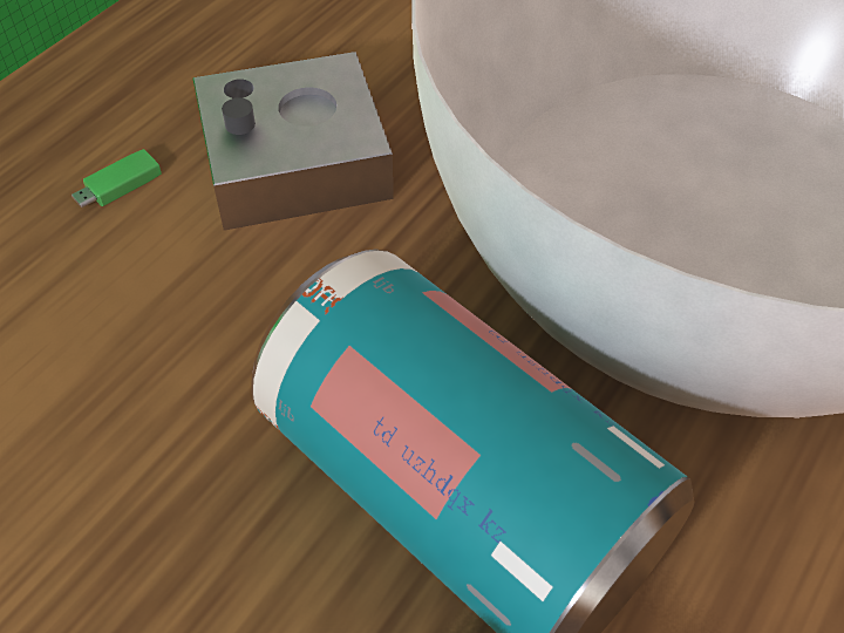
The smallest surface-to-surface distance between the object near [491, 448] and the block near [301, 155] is 67 millimetres.
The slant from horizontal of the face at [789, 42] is 63°.
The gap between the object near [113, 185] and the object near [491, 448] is 125 millimetres.
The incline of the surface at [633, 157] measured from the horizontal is 0°.
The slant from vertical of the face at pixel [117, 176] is 89°.
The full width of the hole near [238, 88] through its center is 12 millimetres.
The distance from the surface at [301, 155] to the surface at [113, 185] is 79 millimetres.
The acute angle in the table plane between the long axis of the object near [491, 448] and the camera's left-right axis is 44°.
